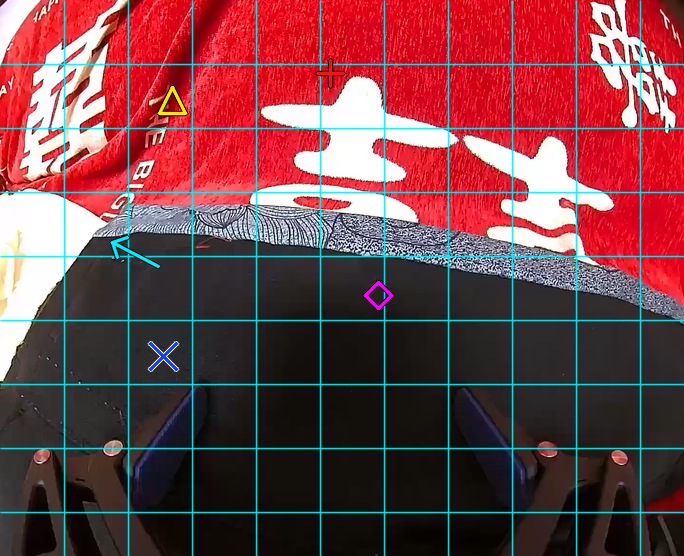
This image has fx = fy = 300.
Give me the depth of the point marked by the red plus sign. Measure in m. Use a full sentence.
From the viewpoint of this photo, the point marked by the red plus sign is 0.228 m away.
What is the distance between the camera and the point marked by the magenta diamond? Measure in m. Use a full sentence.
Along the camera's viewing axis, the point marked by the magenta diamond is 0.139 m out.
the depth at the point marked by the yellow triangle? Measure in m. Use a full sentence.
The point marked by the yellow triangle appears at a camera distance of 0.271 m.
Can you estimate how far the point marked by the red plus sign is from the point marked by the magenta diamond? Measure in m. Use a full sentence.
The point marked by the magenta diamond and the point marked by the red plus sign sit about 0.220 m from each other.
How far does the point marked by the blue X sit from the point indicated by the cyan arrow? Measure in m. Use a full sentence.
Going straight from the point indicated by the cyan arrow to the point marked by the blue X covers 0.125 m.
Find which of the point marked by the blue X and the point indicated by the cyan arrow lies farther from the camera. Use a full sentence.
Between the point marked by the blue X and the point indicated by the cyan arrow, the one lying at greater depth is the point indicated by the cyan arrow.
